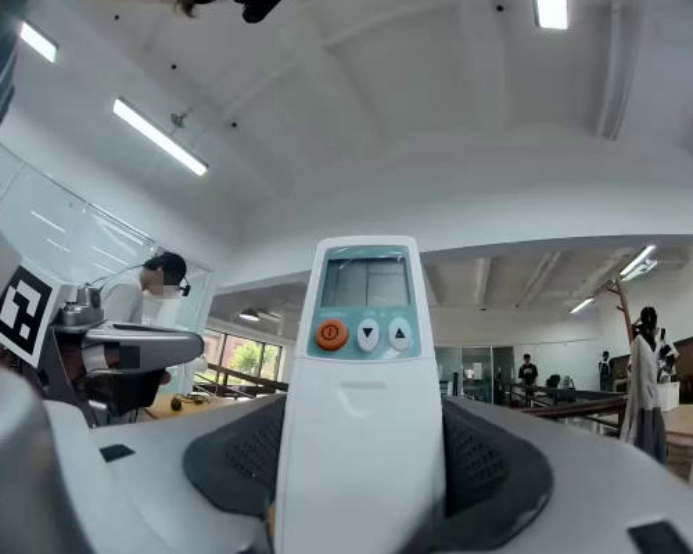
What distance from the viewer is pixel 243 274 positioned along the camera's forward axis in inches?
111.63

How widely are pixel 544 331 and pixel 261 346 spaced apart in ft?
29.531

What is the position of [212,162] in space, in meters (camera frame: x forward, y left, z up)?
(2.670, 1.995, 1.706)

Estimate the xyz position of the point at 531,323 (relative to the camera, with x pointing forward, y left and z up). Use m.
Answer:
(4.878, -5.591, -1.347)

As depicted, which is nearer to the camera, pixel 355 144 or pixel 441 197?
pixel 441 197

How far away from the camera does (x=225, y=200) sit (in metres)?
3.292

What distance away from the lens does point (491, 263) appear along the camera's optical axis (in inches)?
156.88

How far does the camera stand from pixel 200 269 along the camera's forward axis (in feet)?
9.885

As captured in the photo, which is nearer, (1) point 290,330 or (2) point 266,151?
(2) point 266,151

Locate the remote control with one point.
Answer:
(363, 352)

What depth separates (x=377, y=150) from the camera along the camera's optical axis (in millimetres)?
2496

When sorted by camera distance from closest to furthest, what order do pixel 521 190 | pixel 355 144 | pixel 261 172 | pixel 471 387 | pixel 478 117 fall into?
pixel 521 190
pixel 478 117
pixel 355 144
pixel 261 172
pixel 471 387

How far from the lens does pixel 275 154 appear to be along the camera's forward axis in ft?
8.810

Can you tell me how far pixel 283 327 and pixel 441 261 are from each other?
536.7 cm

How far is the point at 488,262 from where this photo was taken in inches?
145.88

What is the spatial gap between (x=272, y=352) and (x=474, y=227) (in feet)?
22.837

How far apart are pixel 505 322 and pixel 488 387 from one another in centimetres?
214.4

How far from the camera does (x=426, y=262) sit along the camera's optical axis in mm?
1722
